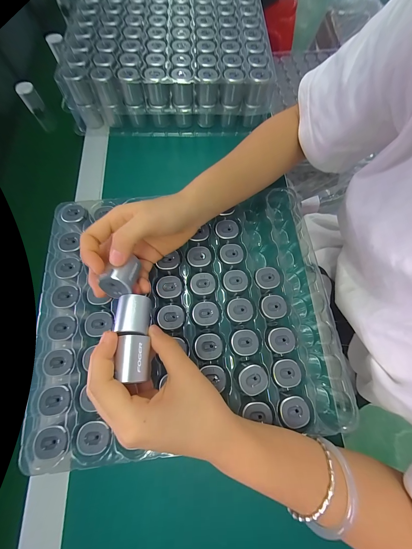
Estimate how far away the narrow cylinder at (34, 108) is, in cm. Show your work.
Edges: (19, 82), (52, 131)
Actual span ≈ 11.2 cm
Apparent span = √((52 − 19)² + (131 − 82)²) = 59 px
Focal length ≈ 220 px
Distance = focal length × actual span / apparent span = 220 × 11.2 / 59 = 41.8 cm
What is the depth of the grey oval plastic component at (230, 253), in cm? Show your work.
Edges: (219, 254), (243, 254)
Actual span ≈ 3.0 cm
Apparent span = 243 − 219 = 24 px
Distance = focal length × actual span / apparent span = 220 × 3.0 / 24 = 27.5 cm
